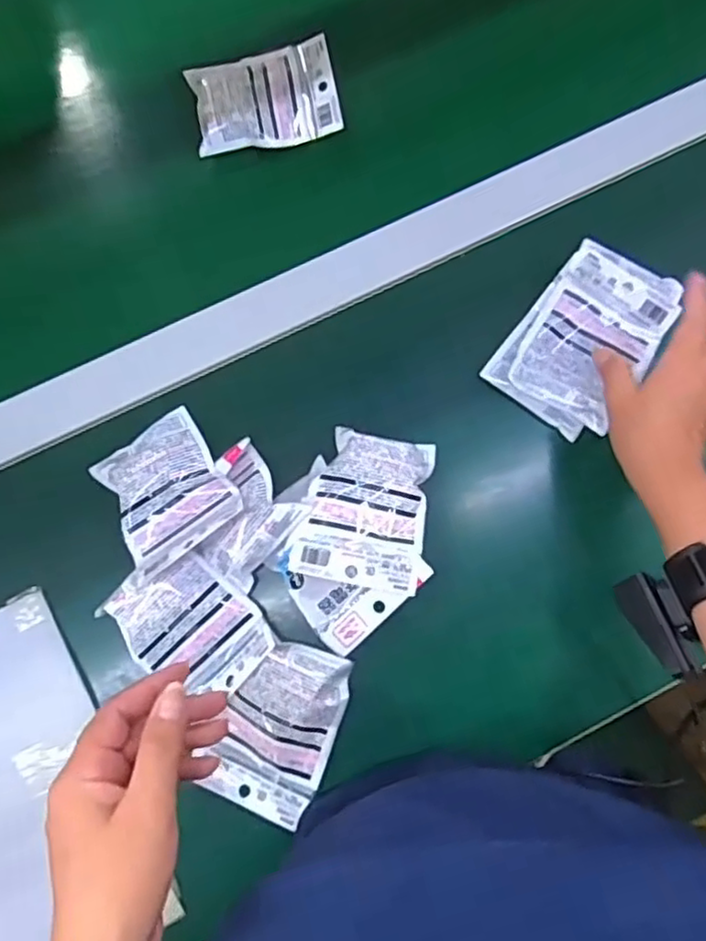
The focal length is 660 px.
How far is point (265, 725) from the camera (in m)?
0.482
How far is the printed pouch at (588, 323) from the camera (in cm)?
55.8
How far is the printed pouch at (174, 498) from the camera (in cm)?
51.4
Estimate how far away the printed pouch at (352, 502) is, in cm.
52.0
